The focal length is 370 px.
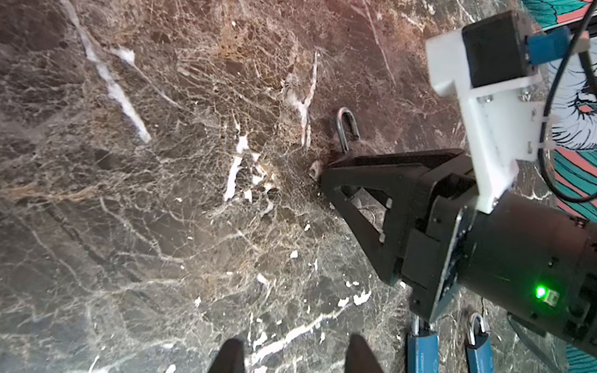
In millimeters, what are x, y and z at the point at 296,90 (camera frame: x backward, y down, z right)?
(-257, -65, -2)

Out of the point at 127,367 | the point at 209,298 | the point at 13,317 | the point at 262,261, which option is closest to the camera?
the point at 13,317

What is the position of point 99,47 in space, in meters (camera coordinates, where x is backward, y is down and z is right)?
(-0.169, -0.063, -0.096)

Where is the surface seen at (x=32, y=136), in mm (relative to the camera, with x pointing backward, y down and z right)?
(-152, -20, -113)

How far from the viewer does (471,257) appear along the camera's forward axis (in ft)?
0.65

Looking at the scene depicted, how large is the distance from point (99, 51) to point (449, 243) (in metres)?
0.19

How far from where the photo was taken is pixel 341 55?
0.29 m

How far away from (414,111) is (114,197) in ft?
0.94

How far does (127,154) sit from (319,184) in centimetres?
13.5

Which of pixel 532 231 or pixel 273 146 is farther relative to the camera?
pixel 273 146

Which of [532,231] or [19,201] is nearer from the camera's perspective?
[19,201]

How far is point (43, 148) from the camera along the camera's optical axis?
0.509 feet

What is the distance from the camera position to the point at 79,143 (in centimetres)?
16.4

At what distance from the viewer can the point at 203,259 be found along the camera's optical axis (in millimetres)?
206

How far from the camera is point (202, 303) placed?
0.20 m

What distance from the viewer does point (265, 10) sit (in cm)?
23.9

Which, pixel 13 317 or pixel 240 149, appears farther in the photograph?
pixel 240 149

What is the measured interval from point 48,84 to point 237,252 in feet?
0.41

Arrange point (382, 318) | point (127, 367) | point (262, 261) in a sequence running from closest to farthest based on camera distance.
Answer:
point (127, 367), point (262, 261), point (382, 318)

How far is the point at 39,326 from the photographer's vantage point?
0.510 feet

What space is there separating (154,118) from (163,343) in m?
0.11

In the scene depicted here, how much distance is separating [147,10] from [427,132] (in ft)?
0.96

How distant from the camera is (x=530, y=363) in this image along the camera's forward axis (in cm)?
53.8
